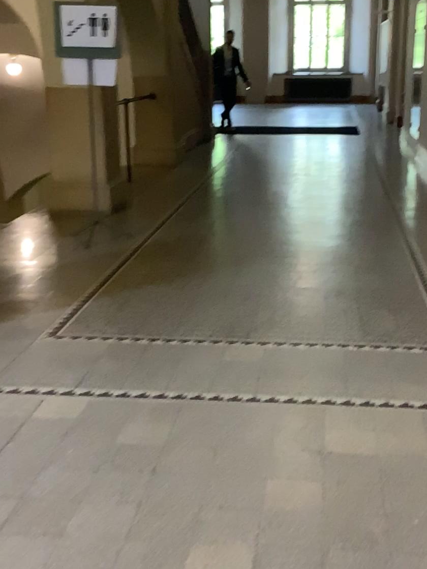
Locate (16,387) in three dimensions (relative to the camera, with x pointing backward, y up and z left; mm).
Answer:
(-3752, -461, 891)

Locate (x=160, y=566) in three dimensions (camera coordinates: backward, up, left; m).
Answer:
(-2.41, -0.82, 0.15)

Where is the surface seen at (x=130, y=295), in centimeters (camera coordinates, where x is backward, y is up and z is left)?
(-502, -7, 51)

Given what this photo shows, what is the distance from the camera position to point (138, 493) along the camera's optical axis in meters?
2.81

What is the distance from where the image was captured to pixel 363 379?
3.78 metres

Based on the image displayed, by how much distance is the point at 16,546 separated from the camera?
2.52 m

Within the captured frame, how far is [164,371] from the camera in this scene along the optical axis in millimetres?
3905

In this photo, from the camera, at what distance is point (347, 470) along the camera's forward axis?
2938 millimetres

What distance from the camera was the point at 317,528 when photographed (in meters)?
2.59

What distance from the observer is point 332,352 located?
162 inches

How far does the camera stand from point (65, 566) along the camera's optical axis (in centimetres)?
242

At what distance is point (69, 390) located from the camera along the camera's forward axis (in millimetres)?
3698
